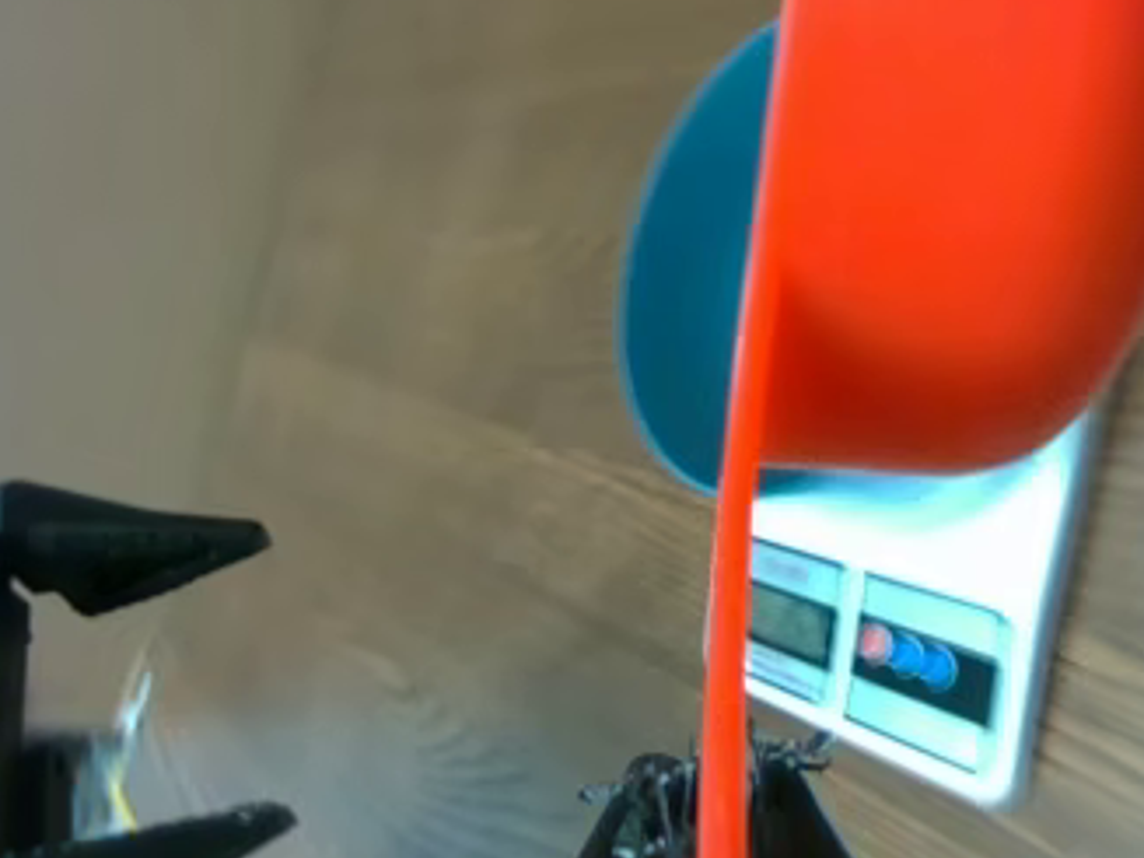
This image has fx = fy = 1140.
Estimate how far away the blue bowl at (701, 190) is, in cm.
40.9
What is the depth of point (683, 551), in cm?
52.4
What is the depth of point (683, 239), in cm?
43.2
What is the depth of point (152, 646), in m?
1.022
